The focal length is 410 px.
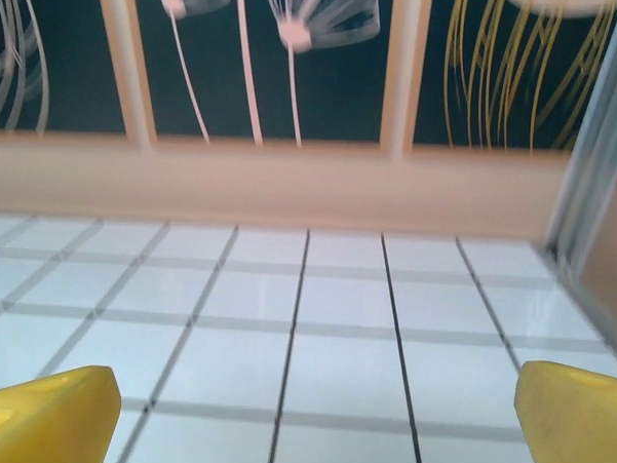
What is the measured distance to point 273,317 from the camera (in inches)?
15.73

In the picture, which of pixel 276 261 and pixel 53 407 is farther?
pixel 276 261

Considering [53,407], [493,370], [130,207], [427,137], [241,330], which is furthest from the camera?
[130,207]

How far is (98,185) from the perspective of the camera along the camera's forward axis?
1.979 ft

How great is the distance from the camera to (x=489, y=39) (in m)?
0.48

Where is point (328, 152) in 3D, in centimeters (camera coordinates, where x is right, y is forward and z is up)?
(2.6, 55.3, 10.7)

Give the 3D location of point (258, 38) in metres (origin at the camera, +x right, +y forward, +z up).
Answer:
(-0.062, 0.497, 0.236)

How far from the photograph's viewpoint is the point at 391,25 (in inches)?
18.82

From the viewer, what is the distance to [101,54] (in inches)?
20.48

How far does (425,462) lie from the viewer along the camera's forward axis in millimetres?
270

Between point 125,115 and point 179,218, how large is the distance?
0.528 ft

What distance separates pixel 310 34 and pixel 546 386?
0.49 meters

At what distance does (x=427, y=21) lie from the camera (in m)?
0.47

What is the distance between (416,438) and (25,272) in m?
0.45

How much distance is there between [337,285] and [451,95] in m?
0.28

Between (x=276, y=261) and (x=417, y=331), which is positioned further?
(x=276, y=261)

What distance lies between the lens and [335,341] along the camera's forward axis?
1.219 ft

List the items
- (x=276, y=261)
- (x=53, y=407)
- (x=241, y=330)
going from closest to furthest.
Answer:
(x=53, y=407) → (x=241, y=330) → (x=276, y=261)

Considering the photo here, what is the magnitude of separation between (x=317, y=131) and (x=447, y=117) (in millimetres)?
167

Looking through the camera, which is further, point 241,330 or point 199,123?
point 199,123

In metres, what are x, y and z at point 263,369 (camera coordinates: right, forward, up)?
(-0.038, 0.340, -0.116)

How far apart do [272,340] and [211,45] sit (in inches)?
14.48

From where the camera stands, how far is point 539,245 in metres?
0.56
